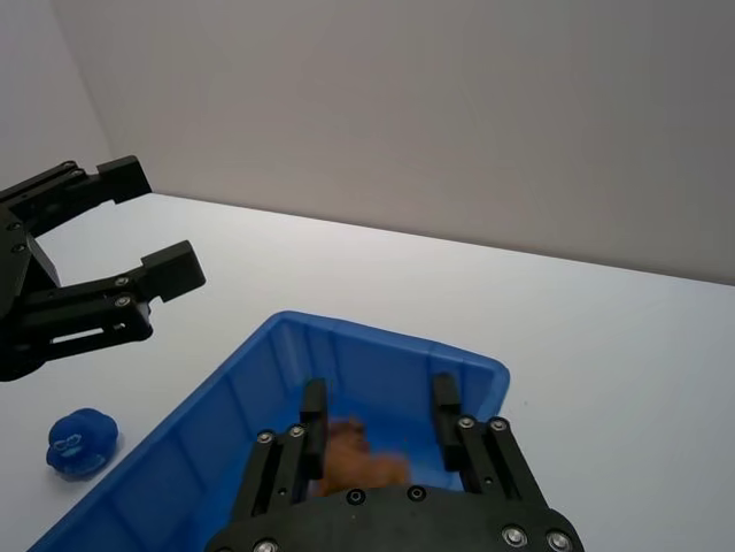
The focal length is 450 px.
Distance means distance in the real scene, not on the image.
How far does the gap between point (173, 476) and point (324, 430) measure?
174 millimetres

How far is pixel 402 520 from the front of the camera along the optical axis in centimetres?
10.2

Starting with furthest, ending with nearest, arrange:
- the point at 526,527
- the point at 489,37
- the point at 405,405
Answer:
the point at 489,37
the point at 405,405
the point at 526,527

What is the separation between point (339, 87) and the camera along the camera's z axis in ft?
1.690

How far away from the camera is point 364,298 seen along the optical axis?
0.468 meters

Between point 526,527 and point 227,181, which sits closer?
point 526,527

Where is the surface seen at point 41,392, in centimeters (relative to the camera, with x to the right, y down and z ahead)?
(-29.8, 10.7, 41.3)

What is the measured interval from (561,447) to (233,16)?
558 millimetres

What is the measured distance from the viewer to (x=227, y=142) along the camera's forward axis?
64.2 centimetres

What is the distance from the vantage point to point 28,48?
0.651 m

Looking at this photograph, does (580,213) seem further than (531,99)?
Yes

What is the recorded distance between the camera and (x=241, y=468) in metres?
0.314

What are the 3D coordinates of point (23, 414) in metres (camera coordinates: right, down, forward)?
(-0.301, 0.121, 0.394)

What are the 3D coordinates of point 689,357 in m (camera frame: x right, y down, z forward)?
(0.255, 0.063, 0.352)

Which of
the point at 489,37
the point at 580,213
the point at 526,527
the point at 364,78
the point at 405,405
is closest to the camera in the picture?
the point at 526,527

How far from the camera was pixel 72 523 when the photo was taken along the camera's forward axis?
22.0 cm

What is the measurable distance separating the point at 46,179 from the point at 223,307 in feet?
0.969

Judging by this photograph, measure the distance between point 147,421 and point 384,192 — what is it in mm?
359

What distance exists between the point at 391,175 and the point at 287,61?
0.179 metres

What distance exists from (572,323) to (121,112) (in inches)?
28.99

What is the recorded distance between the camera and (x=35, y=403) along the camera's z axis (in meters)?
0.404

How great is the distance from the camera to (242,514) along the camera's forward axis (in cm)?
11.1

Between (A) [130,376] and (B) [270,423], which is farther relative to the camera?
(A) [130,376]
